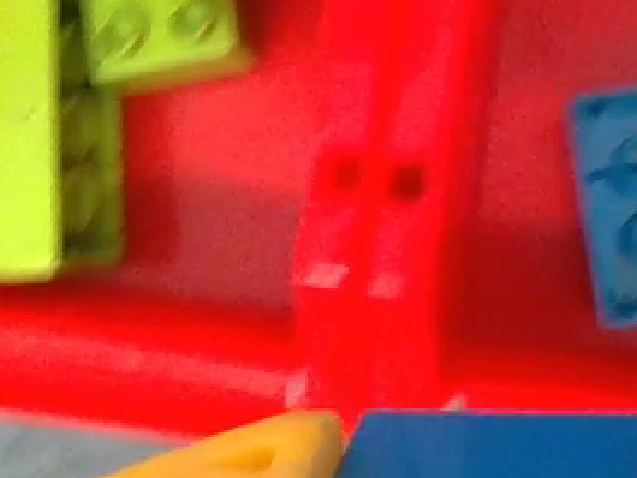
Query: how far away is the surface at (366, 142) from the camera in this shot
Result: 146 millimeters from the camera.
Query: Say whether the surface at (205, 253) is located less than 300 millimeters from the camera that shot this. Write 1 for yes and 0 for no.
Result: 1
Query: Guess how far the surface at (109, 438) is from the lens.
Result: Approximately 243 millimeters.
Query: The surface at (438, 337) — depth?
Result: About 164 millimeters.
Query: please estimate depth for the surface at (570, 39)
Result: Roughly 212 millimeters.
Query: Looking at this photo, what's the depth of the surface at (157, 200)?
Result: The surface at (157, 200) sits about 236 millimeters away.
